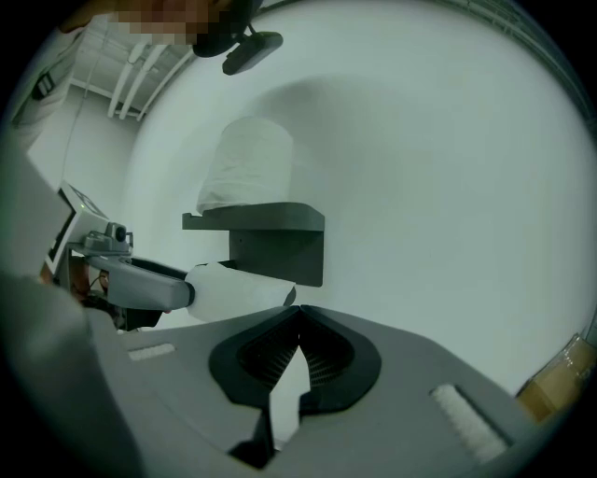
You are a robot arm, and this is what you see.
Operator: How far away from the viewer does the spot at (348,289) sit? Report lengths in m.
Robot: 0.177 m
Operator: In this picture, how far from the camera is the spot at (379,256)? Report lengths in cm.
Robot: 16.5 cm
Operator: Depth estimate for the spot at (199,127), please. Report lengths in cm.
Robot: 29.4 cm
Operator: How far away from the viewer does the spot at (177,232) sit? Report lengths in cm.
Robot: 30.1 cm
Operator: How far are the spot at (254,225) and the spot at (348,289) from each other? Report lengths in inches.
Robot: 5.8 in
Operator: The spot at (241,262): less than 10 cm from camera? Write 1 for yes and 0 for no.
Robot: 0
